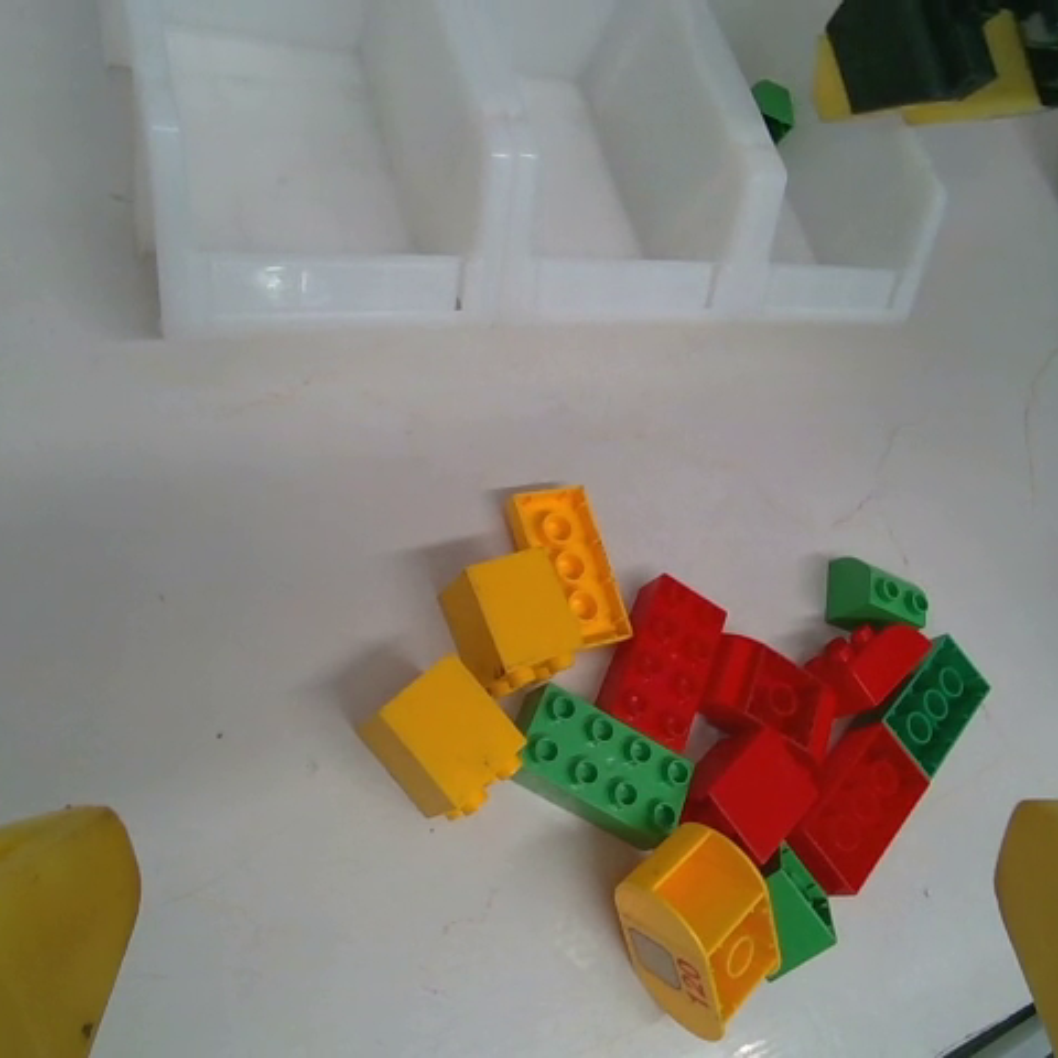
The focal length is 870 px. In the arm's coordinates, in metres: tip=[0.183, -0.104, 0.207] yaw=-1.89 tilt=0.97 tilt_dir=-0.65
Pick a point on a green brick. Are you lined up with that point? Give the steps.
Green brick: at (600, 770)
Spot straight below the gripper: (284, 908)
Error right in the image ~ 0.095 m
Error up in the image ~ 0.044 m
Image right, in the arm's axes = (cos(yaw), sin(yaw)) = (cos(-1.89), sin(-1.89)) = (-0.314, -0.949)
Image up, in the arm's axes = (-sin(yaw), cos(yaw)) = (0.949, -0.314)
Move = error right * image right + error up * image up = 0.095 * (-0.314, -0.949) + 0.044 * (0.949, -0.314) = (0.012, -0.104) m
Target = tip + move = (0.183, -0.104) + (0.012, -0.104) = (0.195, -0.208) m
Length of the move = sqrt(0.012**2 + (-0.104)**2) = 0.105 m
Lined up (within 0.02 m)? 0.105 >= 0.02, so no
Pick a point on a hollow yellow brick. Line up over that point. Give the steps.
Hollow yellow brick: at (516, 633)
Spot straight below the gripper: (284, 908)
Error right in the image ~ 0.061 m
Error up in the image ~ 0.084 m
Image right, in the arm's axes = (cos(yaw), sin(yaw)) = (cos(-1.89), sin(-1.89)) = (-0.314, -0.949)
Image up, in the arm's axes = (-sin(yaw), cos(yaw)) = (0.949, -0.314)
Move = error right * image right + error up * image up = 0.061 * (-0.314, -0.949) + 0.084 * (0.949, -0.314) = (0.061, -0.084) m
Target = tip + move = (0.183, -0.104) + (0.061, -0.084) = (0.244, -0.188) m
Length of the move = sqrt(0.061**2 + (-0.084)**2) = 0.104 m
Lined up already (within 0.02 m)? 0.104 >= 0.02, so no
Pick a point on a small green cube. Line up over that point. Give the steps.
Small green cube: at (865, 594)
Spot straight below the gripper: (284, 908)
Error right in the image ~ 0.222 m
Error up in the image ~ 0.125 m
Image right, in the arm's axes = (cos(yaw), sin(yaw)) = (cos(-1.89), sin(-1.89)) = (-0.314, -0.949)
Image up, in the arm's axes = (-sin(yaw), cos(yaw)) = (0.949, -0.314)
Move = error right * image right + error up * image up = 0.222 * (-0.314, -0.949) + 0.125 * (0.949, -0.314) = (0.049, -0.250) m
Target = tip + move = (0.183, -0.104) + (0.049, -0.250) = (0.232, -0.354) m
Length of the move = sqrt(0.049**2 + (-0.250)**2) = 0.255 m
Lined up already (within 0.02 m)? 0.255 >= 0.02, so no
